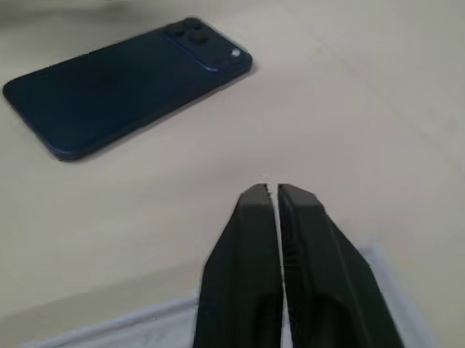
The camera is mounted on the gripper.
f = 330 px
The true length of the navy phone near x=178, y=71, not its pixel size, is 15.0 cm.
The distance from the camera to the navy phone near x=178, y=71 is 22.5 cm.
